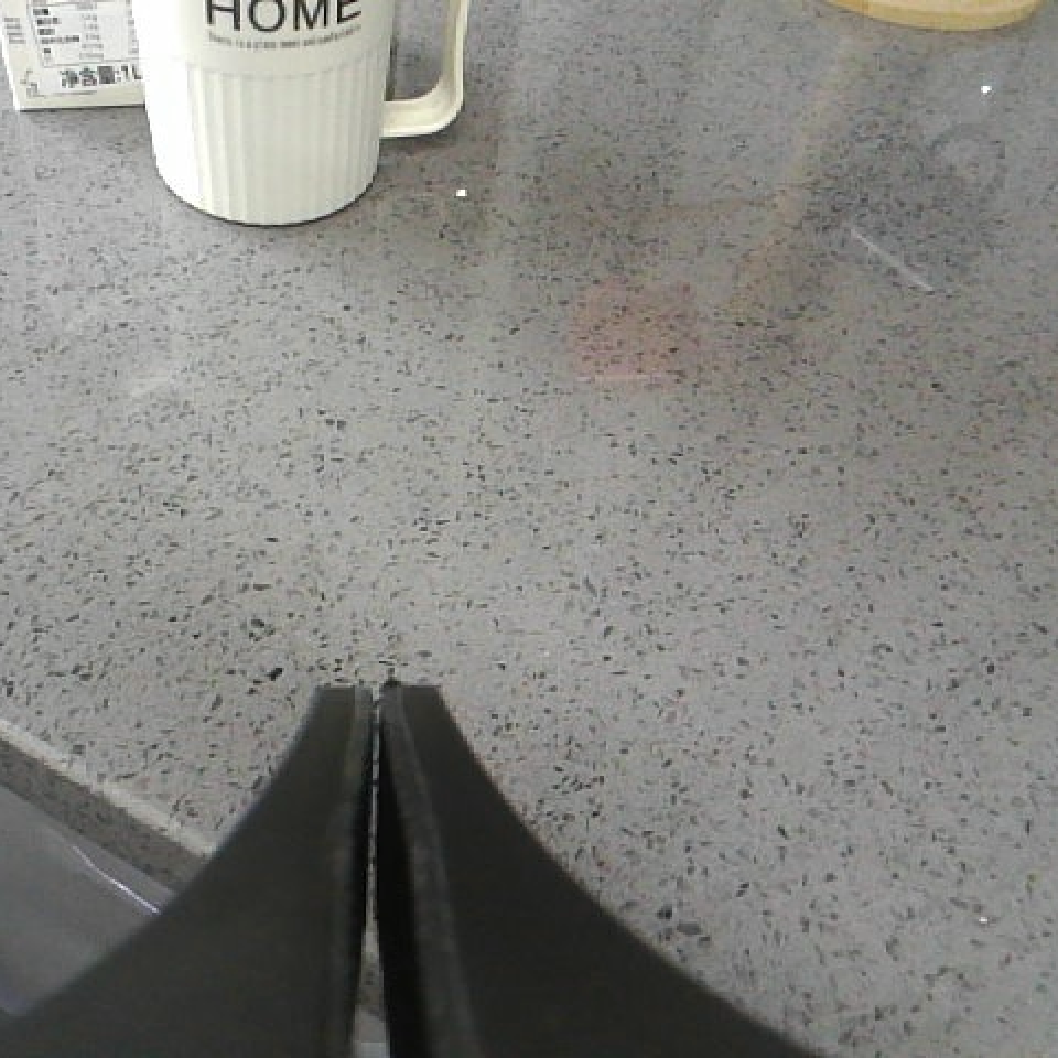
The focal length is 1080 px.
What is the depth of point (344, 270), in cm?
31.9
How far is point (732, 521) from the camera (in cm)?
27.1
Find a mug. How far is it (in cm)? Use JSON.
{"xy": [274, 100], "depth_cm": 29.5}
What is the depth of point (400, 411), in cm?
28.8
